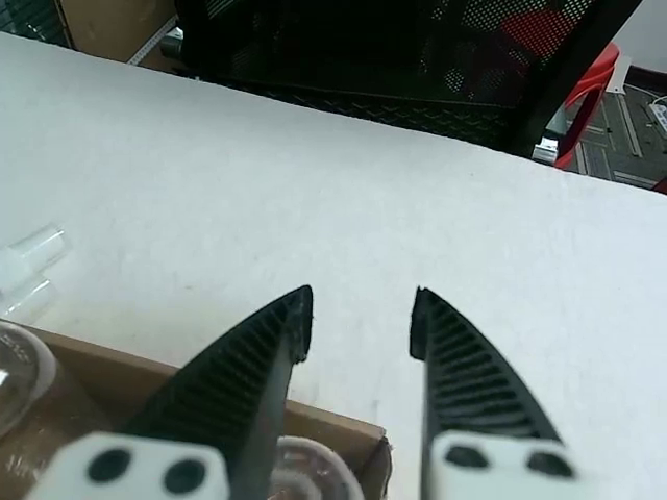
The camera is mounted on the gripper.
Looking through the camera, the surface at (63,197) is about 29.6 centimeters away.
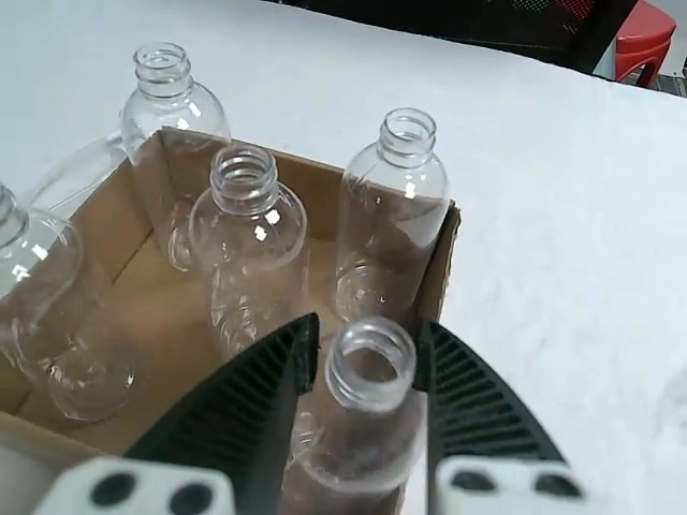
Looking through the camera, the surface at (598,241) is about 28.6 centimeters away.
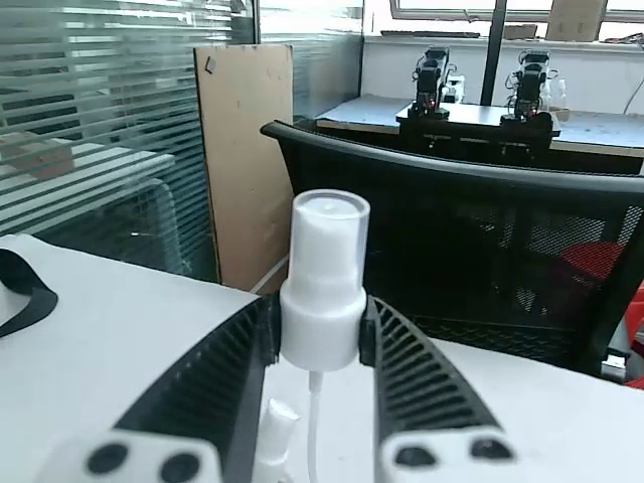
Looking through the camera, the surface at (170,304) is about 54.3 centimeters away.
